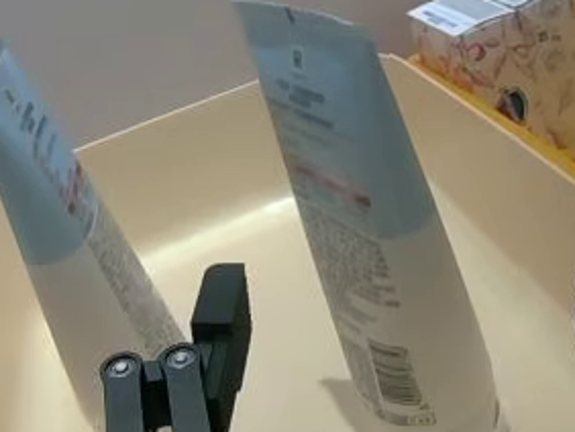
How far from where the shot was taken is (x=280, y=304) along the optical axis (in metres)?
0.412

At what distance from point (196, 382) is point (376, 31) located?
352mm

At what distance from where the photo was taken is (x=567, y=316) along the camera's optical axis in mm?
317

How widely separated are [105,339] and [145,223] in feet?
0.603

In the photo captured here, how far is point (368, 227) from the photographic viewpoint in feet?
0.745

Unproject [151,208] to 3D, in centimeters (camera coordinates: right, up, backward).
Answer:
(-7.7, 0.5, -47.8)

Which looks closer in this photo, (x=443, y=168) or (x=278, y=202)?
(x=443, y=168)

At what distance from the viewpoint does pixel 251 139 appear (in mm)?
477

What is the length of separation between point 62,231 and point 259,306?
0.156 meters

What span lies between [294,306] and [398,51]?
0.176 metres

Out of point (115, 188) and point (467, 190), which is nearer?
point (467, 190)

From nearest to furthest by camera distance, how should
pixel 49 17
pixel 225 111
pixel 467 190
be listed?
pixel 467 190 → pixel 49 17 → pixel 225 111

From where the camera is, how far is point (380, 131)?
8.19 inches

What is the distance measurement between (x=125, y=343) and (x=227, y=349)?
0.143 meters

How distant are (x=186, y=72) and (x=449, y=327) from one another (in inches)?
10.39

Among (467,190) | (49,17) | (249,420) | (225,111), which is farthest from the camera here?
(225,111)

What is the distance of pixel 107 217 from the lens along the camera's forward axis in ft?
1.030

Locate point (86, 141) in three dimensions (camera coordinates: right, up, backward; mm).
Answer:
(-112, 43, -465)

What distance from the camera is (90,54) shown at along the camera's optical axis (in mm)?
445

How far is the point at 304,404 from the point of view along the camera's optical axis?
0.348 meters

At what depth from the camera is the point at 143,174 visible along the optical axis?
0.470 metres

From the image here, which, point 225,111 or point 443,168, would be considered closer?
point 443,168

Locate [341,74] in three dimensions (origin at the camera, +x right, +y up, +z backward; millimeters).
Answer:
(14, 37, -205)
